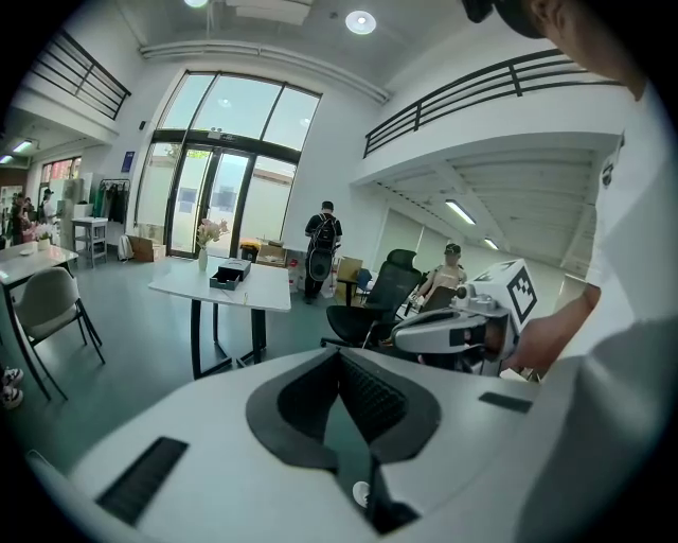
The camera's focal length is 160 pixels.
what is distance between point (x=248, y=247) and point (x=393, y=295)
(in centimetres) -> ~289.6 centimetres
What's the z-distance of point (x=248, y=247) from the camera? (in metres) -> ~2.974 metres
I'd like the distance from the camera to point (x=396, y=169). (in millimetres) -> ~2196 millimetres
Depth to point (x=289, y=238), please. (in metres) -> ~3.349 metres
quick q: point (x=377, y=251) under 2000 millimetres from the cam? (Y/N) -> N
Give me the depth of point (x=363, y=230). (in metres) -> ~3.885 metres
